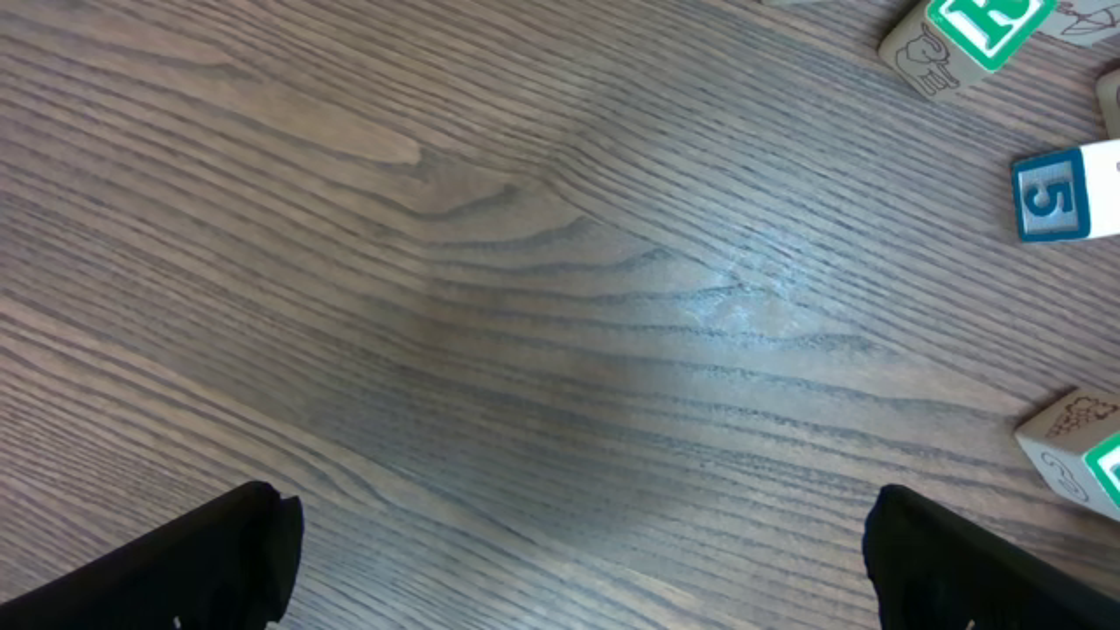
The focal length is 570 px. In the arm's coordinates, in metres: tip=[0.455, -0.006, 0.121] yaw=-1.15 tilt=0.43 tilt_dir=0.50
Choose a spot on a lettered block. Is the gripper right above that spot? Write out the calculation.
Lettered block: pixel (1068, 181)
Going straight down, the gripper lands at: (571, 395)
Gap right in the image ≈ 0.161 m
Gap up in the image ≈ 0.077 m
Image right, in the arm's axes = (cos(yaw), sin(yaw)) = (cos(-1.15), sin(-1.15)) = (0.408, -0.913)
Image up, in the arm's axes = (-sin(yaw), cos(yaw)) = (0.913, 0.408)
Move = gap right · image right + gap up · image up = 0.161 · (0.408, -0.913) + 0.077 · (0.913, 0.408) = (0.136, -0.116) m
Target = tip + move = (0.455, -0.006) + (0.136, -0.116) = (0.591, -0.122) m
Distance to move = √(0.136² + (-0.116)²) = 0.179 m
Lined up (within 0.02 m)? 0.179 ≥ 0.02, so no
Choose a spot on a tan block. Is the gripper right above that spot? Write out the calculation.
Tan block: pixel (935, 67)
Going straight down, the gripper lands at: (571, 395)
Gap right in the image ≈ 0.123 m
Gap up in the image ≈ 0.118 m
Image right, in the arm's axes = (cos(yaw), sin(yaw)) = (cos(-1.15), sin(-1.15)) = (0.408, -0.913)
Image up, in the arm's axes = (-sin(yaw), cos(yaw)) = (0.913, 0.408)
Move = gap right · image right + gap up · image up = 0.123 · (0.408, -0.913) + 0.118 · (0.913, 0.408) = (0.158, -0.064) m
Target = tip + move = (0.455, -0.006) + (0.158, -0.064) = (0.613, -0.070) m
Distance to move = √(0.158² + (-0.064)²) = 0.170 m
Lined up (within 0.02 m)? 0.170 ≥ 0.02, so no
